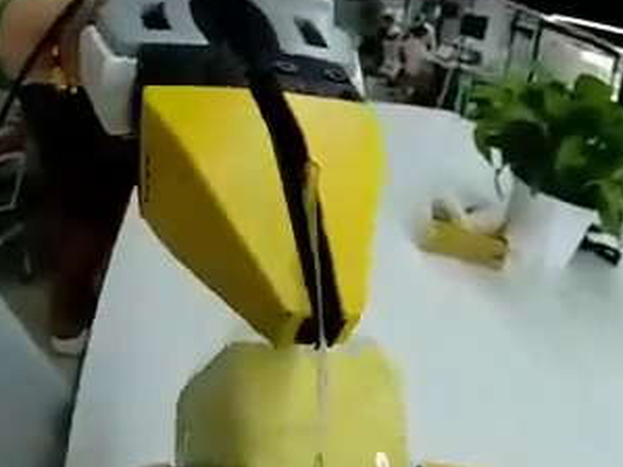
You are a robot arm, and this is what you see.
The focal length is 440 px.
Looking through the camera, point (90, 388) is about 36 cm away.
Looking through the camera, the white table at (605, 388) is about 42 cm away.
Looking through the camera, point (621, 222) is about 54 cm away.
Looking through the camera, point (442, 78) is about 503 cm away.
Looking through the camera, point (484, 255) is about 64 cm away.
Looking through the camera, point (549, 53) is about 498 cm away.
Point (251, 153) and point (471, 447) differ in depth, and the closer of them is point (251, 153).
